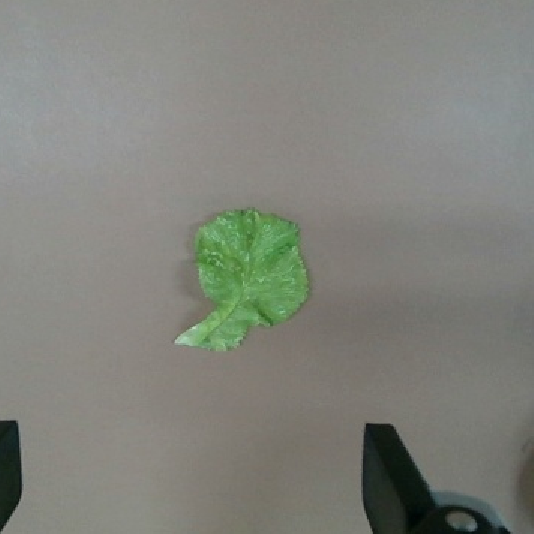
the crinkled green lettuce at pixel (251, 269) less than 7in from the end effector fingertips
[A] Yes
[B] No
B
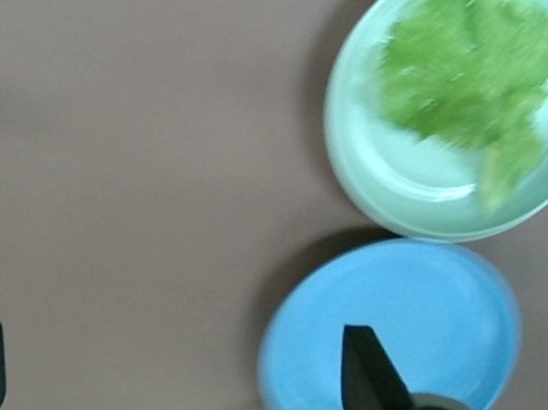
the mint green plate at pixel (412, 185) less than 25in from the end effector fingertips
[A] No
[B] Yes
B
